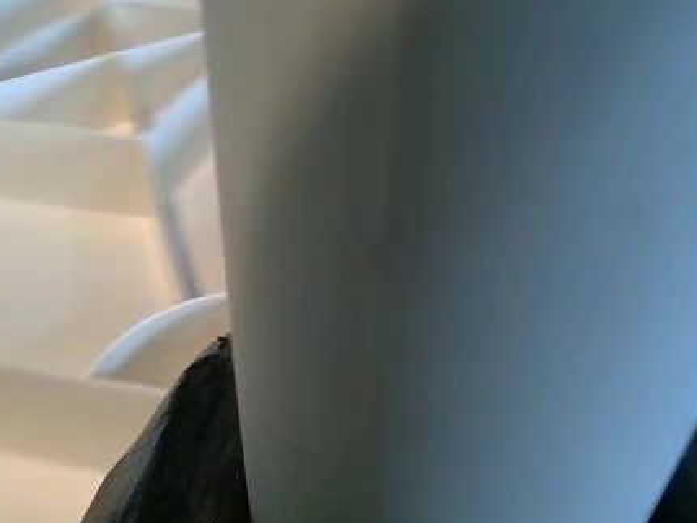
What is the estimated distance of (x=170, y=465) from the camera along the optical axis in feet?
0.202

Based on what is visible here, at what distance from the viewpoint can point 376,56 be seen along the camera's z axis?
45 mm

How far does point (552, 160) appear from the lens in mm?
46

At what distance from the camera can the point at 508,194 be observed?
47 mm

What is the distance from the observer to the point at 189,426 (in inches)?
2.53

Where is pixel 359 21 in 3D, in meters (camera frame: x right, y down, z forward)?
(0.001, -0.016, 0.044)

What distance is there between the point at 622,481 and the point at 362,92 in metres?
0.037

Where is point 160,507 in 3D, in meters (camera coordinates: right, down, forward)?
(-0.017, 0.022, 0.058)

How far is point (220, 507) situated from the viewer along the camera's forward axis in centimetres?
5.8

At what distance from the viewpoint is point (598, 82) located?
0.044 metres

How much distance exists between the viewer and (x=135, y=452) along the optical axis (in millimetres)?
65

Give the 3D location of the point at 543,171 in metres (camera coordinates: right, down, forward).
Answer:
(0.014, -0.006, 0.046)

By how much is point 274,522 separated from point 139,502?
0.012m

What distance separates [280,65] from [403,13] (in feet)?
0.034

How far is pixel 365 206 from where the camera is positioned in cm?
4.9
